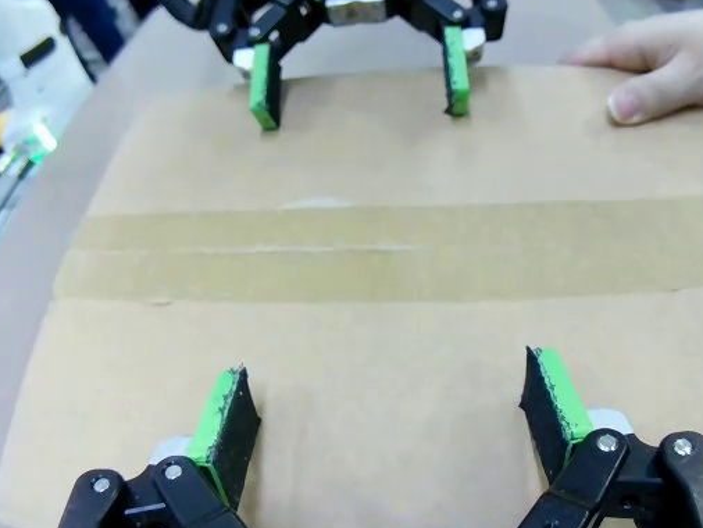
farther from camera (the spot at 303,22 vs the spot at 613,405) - the spot at 303,22
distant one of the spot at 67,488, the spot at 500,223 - the spot at 500,223
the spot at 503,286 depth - 0.173 m
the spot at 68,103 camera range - 0.623 m
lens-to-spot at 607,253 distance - 0.174 m
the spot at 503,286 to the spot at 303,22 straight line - 0.178 m
